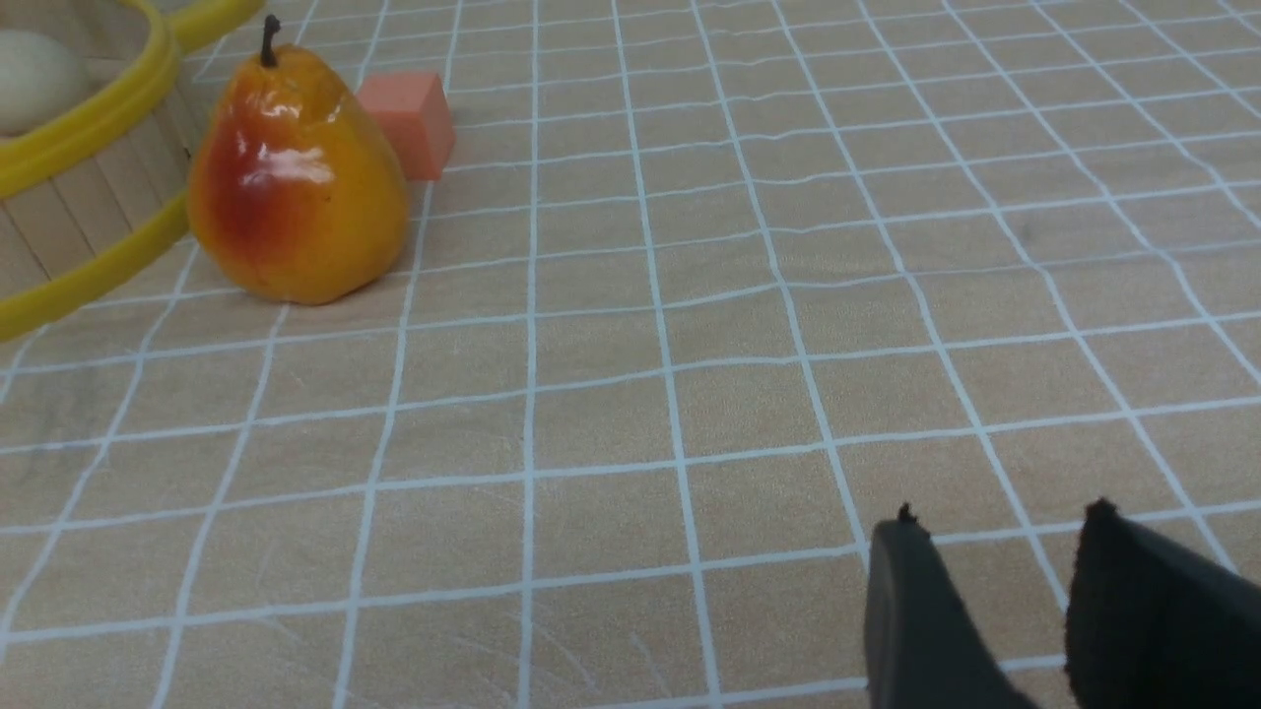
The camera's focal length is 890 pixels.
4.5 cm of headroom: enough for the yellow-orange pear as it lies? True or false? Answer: false
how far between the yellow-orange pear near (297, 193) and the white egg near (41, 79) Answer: 17.2 cm
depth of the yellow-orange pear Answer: 31.6 cm
